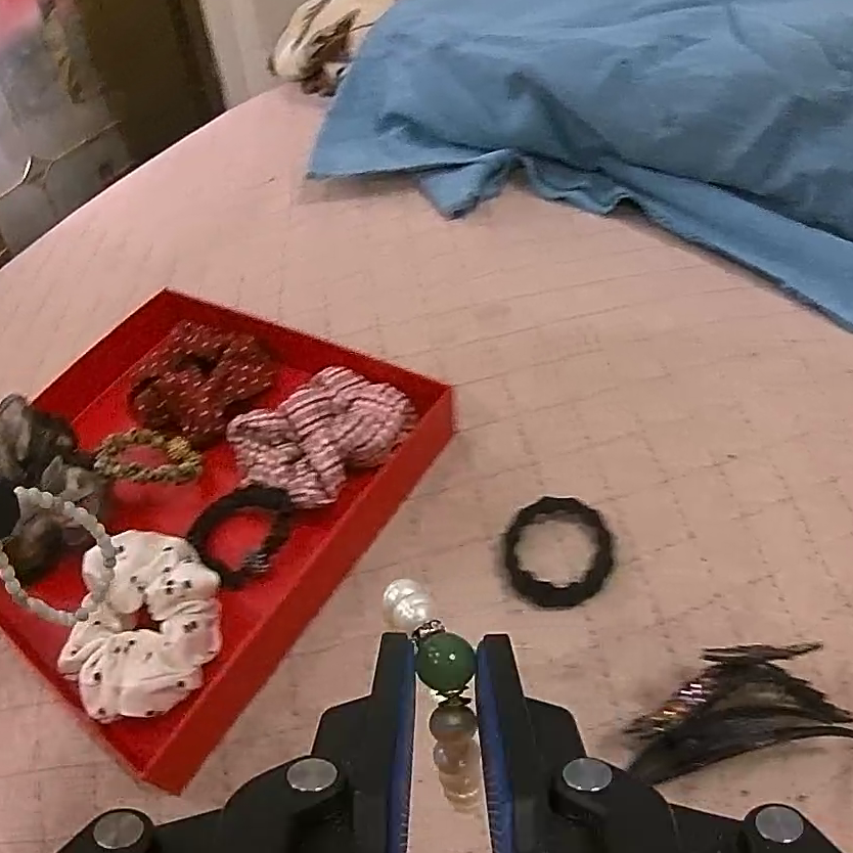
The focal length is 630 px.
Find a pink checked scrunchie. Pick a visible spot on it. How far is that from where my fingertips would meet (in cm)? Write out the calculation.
Where the fingertips would meet: at (441, 664), depth ≈ 12.9 cm
Pink checked scrunchie: at (342, 421), depth ≈ 31.3 cm
Ahead = object depth - fingertip depth = 31.3 - 12.9 = 18.4 cm
Right of the fingertips ≈ -4.8 cm
Down from the fingertips ≈ -7.1 cm
Straight-line distance = √(ahead² + right² + down²) = √(18.4² + (-4.8)² + (-7.1)²) = 20.3 cm
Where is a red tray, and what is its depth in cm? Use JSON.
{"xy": [205, 721], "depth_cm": 22.9}
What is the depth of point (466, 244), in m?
0.466
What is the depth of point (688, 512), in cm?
30.5
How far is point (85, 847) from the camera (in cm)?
5.8
